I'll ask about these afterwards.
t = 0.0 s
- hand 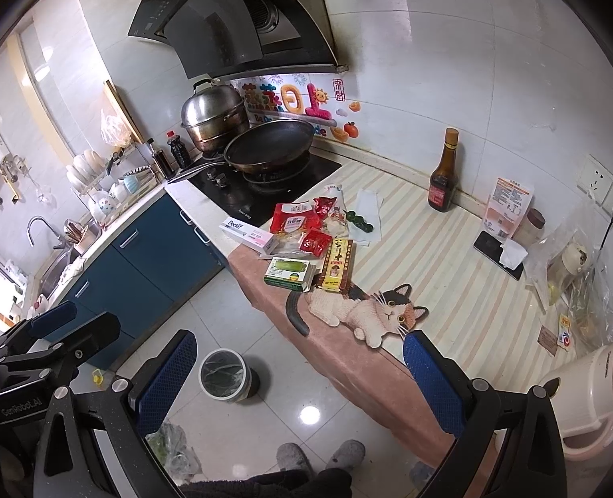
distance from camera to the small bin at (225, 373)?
1070 millimetres

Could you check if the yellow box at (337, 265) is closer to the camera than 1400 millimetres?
Yes

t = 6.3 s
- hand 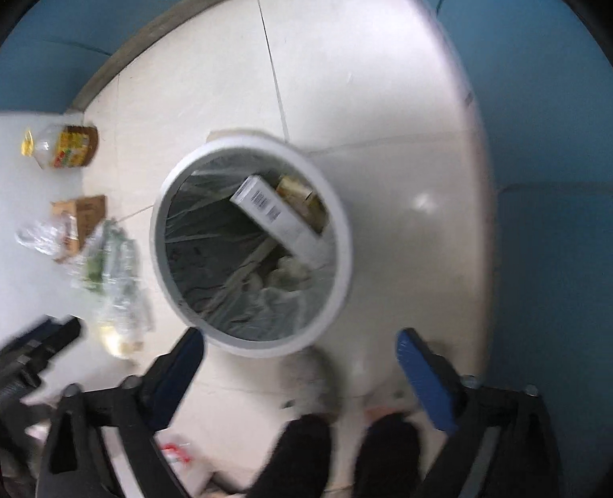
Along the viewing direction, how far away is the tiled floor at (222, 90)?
161 millimetres

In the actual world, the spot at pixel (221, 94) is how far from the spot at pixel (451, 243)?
206 millimetres

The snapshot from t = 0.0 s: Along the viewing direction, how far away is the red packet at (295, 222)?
680 millimetres

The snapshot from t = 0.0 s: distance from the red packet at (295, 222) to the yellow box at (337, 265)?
195 millimetres

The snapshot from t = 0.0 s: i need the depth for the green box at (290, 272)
557 millimetres

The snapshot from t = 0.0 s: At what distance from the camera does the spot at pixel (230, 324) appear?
1383 millimetres

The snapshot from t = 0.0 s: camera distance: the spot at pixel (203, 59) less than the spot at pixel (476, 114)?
No

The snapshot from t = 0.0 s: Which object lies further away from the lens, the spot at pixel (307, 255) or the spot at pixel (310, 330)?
The spot at pixel (307, 255)

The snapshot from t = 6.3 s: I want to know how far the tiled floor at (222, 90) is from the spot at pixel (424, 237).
190 millimetres

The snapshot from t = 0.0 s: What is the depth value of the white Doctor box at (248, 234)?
634 millimetres

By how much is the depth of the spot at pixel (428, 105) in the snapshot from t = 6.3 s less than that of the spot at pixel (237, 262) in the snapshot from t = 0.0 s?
511 millimetres

